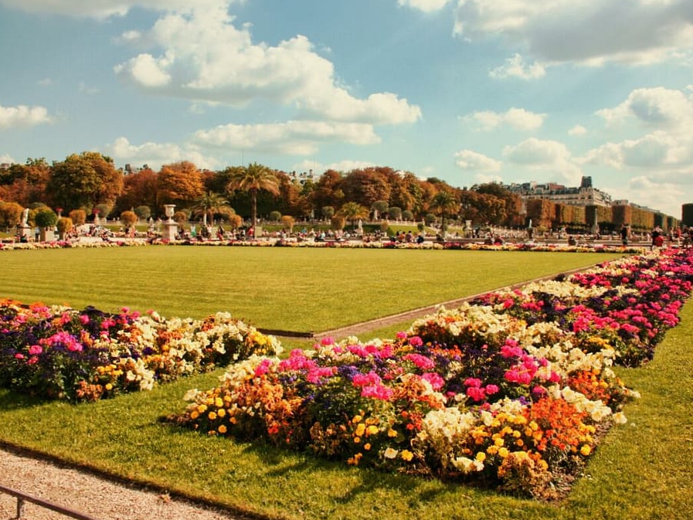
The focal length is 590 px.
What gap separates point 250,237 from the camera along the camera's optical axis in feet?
188

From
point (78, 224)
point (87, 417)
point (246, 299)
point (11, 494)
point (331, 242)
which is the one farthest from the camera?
point (78, 224)

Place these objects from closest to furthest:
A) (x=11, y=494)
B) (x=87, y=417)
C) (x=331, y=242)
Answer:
(x=11, y=494) → (x=87, y=417) → (x=331, y=242)

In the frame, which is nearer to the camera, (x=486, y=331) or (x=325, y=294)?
(x=486, y=331)

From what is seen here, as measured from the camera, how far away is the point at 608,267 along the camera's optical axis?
18.5 m

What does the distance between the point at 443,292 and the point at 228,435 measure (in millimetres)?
10389

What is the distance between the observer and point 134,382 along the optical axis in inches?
276

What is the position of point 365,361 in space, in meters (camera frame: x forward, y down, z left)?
(6.70, 1.14, -0.21)

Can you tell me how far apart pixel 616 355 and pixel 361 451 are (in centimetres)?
445

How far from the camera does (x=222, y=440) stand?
544cm

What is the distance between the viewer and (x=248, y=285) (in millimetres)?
16785

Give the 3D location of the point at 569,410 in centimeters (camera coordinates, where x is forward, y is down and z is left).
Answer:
(512, 129, -191)

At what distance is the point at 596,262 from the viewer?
27.6 m

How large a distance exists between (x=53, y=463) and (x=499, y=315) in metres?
6.45

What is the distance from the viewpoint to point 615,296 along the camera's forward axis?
449 inches

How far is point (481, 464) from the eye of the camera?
4448 millimetres

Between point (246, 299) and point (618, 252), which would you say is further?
point (618, 252)

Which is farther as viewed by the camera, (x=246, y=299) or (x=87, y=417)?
(x=246, y=299)

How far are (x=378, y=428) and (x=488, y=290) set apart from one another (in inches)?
443

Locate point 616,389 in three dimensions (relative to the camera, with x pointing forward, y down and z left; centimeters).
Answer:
(626, 136, -283)

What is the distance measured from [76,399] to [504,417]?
460cm

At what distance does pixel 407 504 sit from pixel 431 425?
30.1 inches

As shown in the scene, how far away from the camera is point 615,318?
9302 mm
